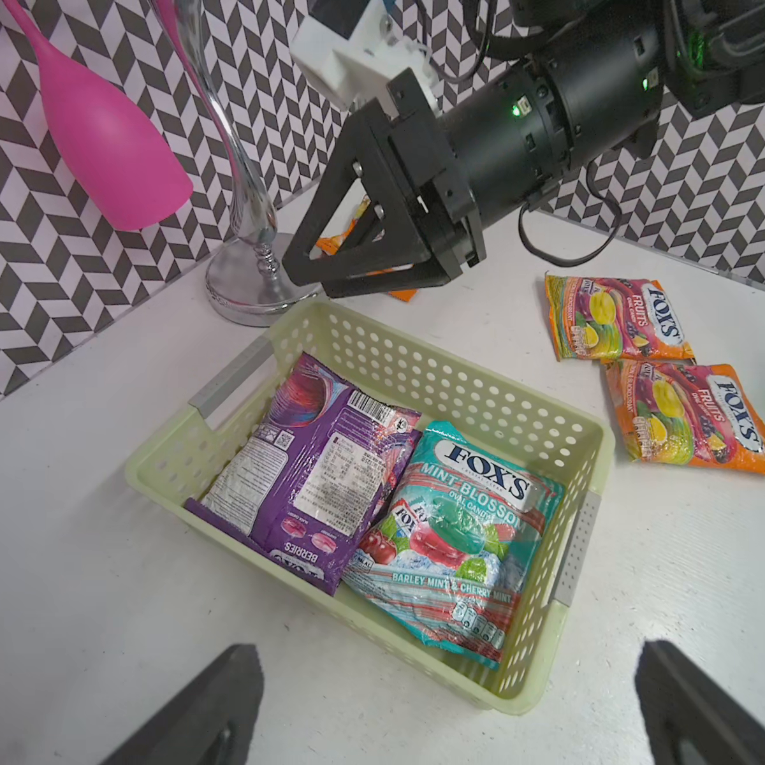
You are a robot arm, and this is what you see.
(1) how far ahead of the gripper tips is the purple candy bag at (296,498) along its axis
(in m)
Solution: 0.200m.
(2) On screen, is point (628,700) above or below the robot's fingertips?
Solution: Below.
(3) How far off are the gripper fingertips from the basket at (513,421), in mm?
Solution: 293mm.
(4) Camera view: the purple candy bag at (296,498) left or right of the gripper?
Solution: Left.
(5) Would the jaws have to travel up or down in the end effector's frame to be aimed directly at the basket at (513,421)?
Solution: Down.
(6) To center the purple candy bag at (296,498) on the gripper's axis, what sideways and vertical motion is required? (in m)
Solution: 0.096m left and 0.121m down.
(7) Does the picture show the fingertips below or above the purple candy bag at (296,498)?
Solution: Below.
